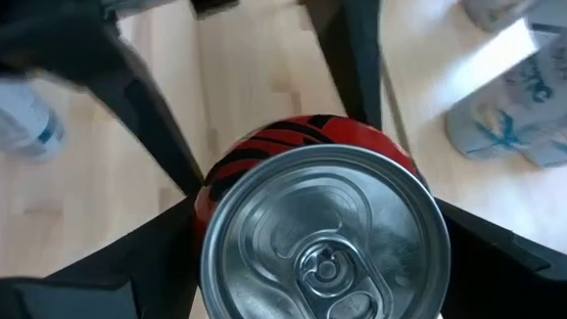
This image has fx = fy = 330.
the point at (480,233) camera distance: 7.5 centimetres
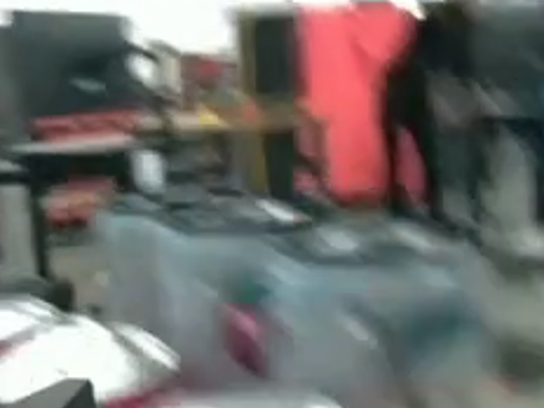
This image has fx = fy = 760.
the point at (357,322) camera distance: 16.9 centimetres
